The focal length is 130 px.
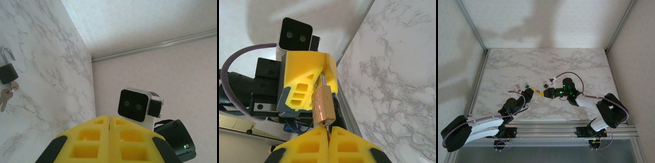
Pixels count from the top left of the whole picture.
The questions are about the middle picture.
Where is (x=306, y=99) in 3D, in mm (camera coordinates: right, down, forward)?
(-20, 16, 125)

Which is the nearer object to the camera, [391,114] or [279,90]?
[279,90]

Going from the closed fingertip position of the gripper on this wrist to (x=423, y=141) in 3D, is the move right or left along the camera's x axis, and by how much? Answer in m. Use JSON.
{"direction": "right", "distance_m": 0.139}

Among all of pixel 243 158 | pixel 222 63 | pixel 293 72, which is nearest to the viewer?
pixel 293 72

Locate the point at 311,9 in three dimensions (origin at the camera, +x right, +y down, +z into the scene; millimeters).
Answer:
(-68, -302, 550)

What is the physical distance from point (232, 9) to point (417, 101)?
2.174 ft

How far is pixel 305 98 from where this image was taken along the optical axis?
123mm

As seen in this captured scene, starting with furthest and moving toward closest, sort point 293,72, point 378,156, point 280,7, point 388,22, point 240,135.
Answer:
point 240,135
point 280,7
point 388,22
point 293,72
point 378,156

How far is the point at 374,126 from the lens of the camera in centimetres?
28.6

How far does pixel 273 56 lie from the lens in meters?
0.633

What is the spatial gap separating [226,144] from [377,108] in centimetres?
342.7

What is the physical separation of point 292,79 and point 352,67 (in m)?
0.390

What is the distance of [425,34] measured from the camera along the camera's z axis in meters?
0.250

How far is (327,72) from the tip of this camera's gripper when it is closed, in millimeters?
45

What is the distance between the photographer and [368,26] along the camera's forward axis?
47.2cm

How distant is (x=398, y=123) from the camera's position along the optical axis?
0.781 feet

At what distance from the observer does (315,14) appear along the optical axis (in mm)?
561

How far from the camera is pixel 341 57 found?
0.682m

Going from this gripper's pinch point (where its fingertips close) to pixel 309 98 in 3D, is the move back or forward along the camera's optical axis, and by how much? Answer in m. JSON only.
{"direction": "forward", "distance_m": 0.033}

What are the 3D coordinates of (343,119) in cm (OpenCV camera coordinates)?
(4.9, 11.5, 41.0)

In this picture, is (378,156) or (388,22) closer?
(378,156)

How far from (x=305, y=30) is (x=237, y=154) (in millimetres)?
3335

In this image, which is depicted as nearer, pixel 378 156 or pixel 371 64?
pixel 378 156

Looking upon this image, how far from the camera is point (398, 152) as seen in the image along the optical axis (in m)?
0.219

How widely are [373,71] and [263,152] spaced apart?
10.559ft

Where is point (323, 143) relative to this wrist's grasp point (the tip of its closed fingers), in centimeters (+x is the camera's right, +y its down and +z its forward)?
(-0.2, -0.5, -2.5)

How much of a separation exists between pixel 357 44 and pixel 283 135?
2117mm
